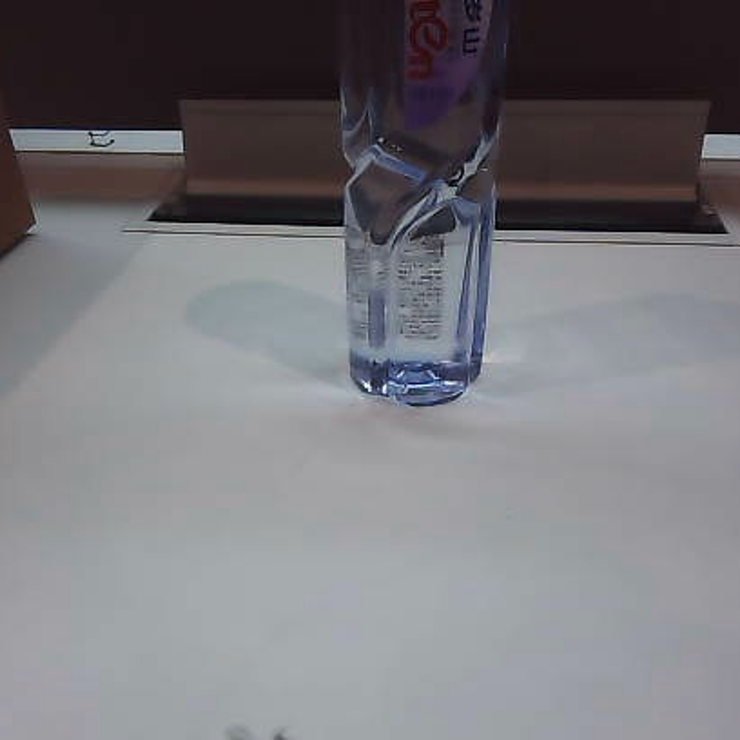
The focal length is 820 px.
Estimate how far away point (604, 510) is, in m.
0.307
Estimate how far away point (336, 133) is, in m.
0.587
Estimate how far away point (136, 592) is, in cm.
28.0
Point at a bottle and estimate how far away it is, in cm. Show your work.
Pixel: (419, 236)
Edge pixels: (343, 203), (496, 203)
Apparent span = 496 - 343 = 153 px
Real span ~ 6.0 cm
Distance = focal length * real span / apparent span = 820 * 6.0 / 153 = 32.2 cm
